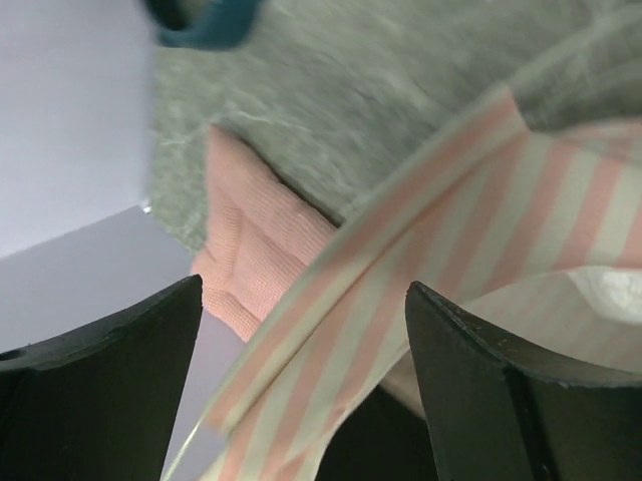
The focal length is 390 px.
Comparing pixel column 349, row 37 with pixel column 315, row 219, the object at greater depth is pixel column 315, row 219.
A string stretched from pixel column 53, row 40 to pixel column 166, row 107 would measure 16.7 centimeters.
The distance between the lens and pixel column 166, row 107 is 64.7 centimeters.
